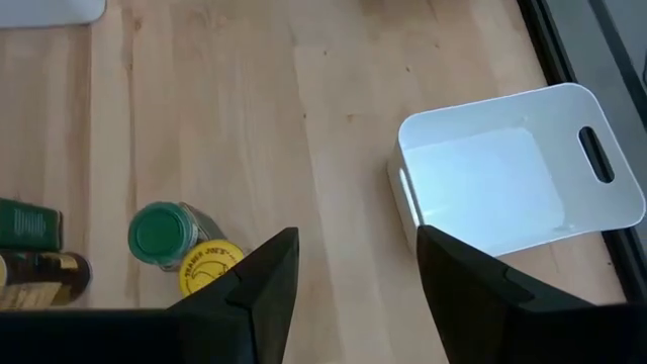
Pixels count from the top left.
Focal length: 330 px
Prompt: If the gripper moves left in the camera's view, relative to the green-lidded jar seen at (172, 226) is it heading away from it or toward it?
Response: toward it

Prompt: If this photo were rotated 90 degrees counterclockwise, would the green-lidded jar seen at (172, 226) end up nearer the bottom or top?
Response: bottom

